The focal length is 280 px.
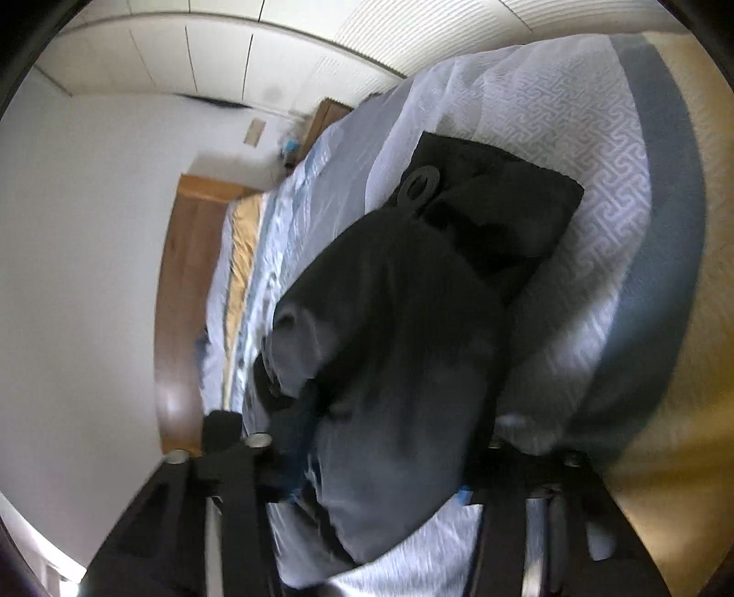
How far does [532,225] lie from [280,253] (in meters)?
0.453

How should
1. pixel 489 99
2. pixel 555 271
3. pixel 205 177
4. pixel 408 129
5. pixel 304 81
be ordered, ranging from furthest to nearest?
pixel 205 177 → pixel 304 81 → pixel 408 129 → pixel 489 99 → pixel 555 271

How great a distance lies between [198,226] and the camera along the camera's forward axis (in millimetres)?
1252

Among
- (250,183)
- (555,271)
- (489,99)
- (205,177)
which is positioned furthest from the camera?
(250,183)

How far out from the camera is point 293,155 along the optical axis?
1.186 meters

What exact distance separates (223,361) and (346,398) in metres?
1.337

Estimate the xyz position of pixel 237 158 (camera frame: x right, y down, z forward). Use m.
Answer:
(-0.767, -0.873, 1.280)

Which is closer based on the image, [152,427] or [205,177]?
[205,177]

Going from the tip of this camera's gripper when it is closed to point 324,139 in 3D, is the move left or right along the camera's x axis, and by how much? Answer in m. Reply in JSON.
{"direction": "left", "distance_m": 0.074}

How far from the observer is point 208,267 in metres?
1.335

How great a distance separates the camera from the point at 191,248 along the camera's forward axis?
4.158 feet

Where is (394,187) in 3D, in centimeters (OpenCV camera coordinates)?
(1.4, -8.5, 17.6)

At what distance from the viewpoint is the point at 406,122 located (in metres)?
0.180

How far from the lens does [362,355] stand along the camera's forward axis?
3.86 inches

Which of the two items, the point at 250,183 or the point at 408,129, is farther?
the point at 250,183

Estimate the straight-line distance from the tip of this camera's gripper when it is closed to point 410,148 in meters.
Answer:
0.155

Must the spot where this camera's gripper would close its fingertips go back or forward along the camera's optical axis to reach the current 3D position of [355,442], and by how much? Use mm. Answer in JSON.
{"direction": "back", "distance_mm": 37}

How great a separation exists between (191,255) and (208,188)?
14.57 inches

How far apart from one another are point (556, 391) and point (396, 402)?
5.2cm

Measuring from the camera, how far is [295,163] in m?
1.148

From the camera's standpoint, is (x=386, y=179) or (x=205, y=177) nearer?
(x=386, y=179)

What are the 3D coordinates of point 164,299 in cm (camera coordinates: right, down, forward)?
(-117.5, -7.9, 126.4)

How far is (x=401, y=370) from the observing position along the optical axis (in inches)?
3.47

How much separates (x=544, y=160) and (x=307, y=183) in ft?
1.158

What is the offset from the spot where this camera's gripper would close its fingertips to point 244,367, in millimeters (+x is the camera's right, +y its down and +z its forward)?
(-355, 110, 580)

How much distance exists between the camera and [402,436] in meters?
0.083

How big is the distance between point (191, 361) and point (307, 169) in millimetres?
1511
